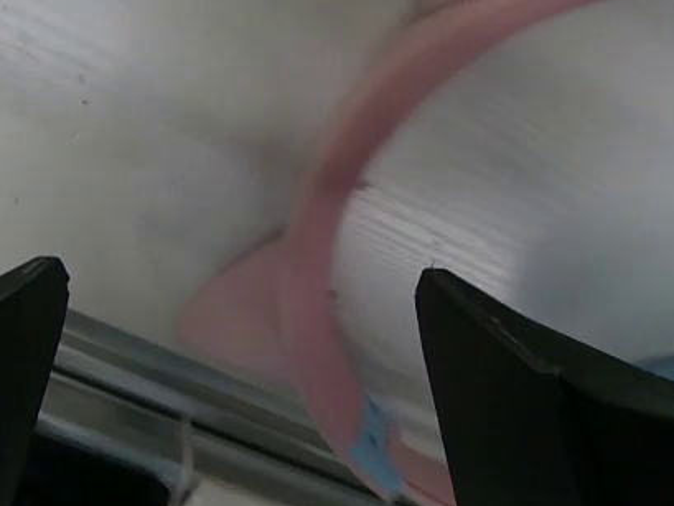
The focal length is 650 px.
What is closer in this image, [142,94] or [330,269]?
[142,94]

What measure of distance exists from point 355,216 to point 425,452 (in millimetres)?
103

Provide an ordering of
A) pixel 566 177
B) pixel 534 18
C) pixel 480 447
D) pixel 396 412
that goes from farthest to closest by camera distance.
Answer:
pixel 396 412 → pixel 566 177 → pixel 534 18 → pixel 480 447

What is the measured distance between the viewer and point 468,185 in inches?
7.31

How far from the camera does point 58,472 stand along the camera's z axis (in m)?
0.232

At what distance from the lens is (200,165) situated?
0.579 feet

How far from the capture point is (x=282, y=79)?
0.165 m

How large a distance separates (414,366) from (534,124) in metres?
0.088

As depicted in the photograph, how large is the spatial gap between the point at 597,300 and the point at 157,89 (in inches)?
5.78

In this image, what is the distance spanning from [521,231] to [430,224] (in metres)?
0.027

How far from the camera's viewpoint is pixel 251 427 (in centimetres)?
24.1

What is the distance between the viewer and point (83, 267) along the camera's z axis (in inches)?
7.55

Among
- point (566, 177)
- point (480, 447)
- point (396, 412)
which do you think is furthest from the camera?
point (396, 412)

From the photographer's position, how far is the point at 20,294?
4.74 inches

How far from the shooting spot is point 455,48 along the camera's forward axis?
15.8cm

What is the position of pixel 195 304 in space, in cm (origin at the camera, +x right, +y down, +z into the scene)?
(-4.5, 1.6, 20.2)

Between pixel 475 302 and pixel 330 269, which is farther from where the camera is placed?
pixel 330 269

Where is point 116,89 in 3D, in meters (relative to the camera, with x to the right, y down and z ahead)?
(-0.058, -0.043, 0.163)

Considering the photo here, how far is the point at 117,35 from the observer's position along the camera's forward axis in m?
0.155

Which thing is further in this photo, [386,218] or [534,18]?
[386,218]

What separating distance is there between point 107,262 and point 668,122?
0.162m

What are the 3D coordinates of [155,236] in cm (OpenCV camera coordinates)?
(-5.4, -0.5, 18.8)

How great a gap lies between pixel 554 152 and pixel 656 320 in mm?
72
